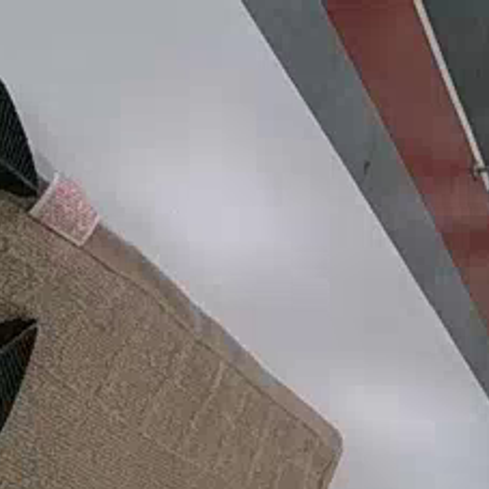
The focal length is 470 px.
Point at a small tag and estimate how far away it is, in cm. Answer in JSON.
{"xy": [67, 207], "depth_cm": 20.2}
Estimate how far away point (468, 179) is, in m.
3.030
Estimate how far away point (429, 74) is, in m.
2.643
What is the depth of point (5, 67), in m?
0.195
